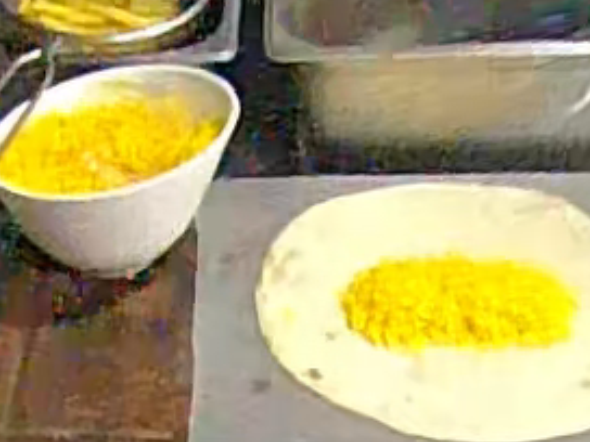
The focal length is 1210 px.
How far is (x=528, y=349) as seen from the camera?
2.608 ft

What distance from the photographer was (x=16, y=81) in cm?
85.8

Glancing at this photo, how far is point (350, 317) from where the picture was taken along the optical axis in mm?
812

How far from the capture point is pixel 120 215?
2.767ft

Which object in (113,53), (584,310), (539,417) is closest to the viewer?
(539,417)

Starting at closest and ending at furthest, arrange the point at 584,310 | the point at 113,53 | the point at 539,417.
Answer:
the point at 539,417 → the point at 584,310 → the point at 113,53

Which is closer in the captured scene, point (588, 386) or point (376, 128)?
point (588, 386)

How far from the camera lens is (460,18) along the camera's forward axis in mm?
1039

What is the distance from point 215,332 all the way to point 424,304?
140mm

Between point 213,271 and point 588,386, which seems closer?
point 588,386

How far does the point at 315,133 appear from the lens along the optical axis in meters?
0.993

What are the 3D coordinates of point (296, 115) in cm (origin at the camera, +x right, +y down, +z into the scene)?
(0.0, -8.4, 98.8)

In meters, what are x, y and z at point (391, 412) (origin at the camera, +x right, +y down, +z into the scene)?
(0.058, 0.117, 0.742)

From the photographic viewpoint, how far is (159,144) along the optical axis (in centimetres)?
86.9

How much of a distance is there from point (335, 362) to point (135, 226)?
0.582 ft

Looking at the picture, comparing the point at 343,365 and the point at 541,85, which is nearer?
the point at 343,365

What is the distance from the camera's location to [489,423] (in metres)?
0.736

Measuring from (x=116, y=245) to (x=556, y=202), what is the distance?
0.327 m

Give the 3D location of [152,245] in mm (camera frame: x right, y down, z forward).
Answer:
(-101, 18, 856)

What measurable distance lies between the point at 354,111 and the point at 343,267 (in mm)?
184

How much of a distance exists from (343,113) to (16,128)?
0.280 meters

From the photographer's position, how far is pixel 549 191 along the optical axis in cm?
93.1

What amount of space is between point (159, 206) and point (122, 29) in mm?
183
